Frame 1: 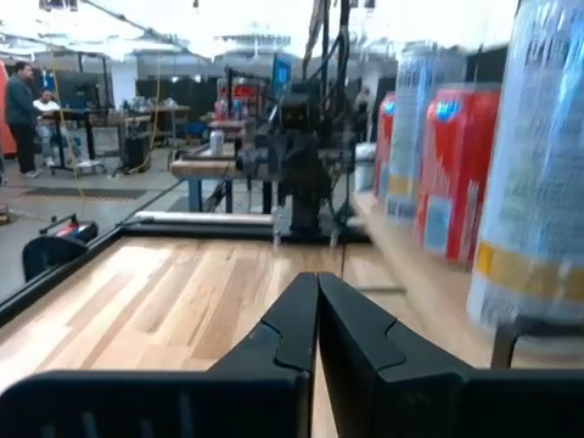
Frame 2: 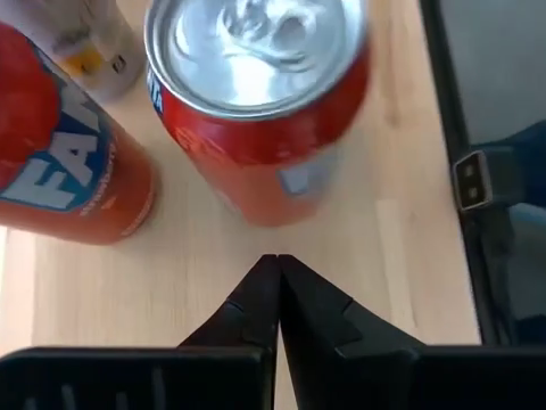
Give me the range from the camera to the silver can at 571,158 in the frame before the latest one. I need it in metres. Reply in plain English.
About 0.156 m from the camera.
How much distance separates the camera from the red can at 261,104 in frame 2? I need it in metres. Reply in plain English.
0.085 m, roughly.
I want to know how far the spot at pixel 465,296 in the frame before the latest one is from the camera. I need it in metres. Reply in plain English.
The depth is 0.239 m.
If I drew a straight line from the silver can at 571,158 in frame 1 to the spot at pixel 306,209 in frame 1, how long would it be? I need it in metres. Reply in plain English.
0.608 m or so.
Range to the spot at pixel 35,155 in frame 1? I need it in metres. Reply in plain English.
Around 5.088 m.
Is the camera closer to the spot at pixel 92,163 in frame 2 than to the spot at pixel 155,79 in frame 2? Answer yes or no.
no
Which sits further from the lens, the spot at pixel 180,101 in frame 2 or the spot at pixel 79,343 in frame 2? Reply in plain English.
Farther: the spot at pixel 79,343 in frame 2
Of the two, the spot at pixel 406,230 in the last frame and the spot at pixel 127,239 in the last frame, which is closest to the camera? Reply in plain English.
Should be the spot at pixel 127,239 in the last frame.
